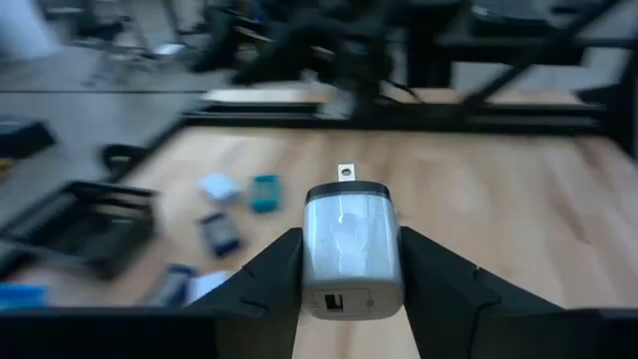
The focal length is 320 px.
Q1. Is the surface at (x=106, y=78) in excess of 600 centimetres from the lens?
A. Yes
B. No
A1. B

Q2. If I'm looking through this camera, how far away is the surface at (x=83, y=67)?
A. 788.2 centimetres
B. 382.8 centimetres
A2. B

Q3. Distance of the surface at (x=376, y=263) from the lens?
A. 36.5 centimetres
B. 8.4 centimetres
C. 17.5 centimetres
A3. B

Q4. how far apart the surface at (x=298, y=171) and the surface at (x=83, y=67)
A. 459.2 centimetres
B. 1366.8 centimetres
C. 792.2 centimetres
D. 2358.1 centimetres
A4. A

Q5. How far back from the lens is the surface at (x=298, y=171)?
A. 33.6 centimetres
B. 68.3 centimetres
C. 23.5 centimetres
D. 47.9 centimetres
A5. D

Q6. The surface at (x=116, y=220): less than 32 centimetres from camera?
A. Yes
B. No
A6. B

